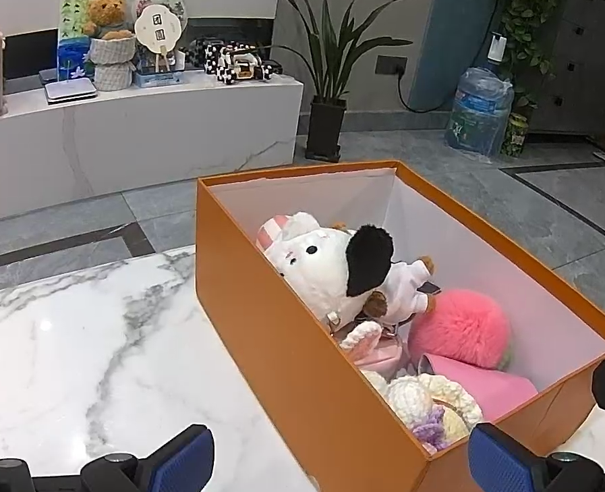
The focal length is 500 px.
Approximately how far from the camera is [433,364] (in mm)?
364

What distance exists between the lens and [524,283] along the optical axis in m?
0.390

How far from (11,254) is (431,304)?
46.00 inches

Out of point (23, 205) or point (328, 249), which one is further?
point (23, 205)

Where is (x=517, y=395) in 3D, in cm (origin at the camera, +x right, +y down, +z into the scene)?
(17.0, 11.5, 36.1)

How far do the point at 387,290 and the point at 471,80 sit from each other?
202.6 centimetres

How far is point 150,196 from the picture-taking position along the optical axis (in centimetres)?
149.7

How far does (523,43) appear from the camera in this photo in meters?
2.141

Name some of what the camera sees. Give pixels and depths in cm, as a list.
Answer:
- orange box [342, 416]: 26.2 cm
- crocheted toy [433, 403]: 26.4 cm
- marble table [5, 362]: 36.4 cm

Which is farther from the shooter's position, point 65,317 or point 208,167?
point 208,167

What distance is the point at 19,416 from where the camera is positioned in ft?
1.056

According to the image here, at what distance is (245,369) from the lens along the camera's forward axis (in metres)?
0.379

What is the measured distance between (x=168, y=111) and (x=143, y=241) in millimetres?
426

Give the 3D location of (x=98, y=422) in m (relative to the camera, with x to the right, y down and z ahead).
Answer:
(-0.151, 0.123, 0.331)

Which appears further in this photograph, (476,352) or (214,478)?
(476,352)

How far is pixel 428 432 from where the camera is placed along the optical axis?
0.250 meters

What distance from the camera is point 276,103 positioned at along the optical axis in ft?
5.372

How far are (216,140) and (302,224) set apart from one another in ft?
4.295
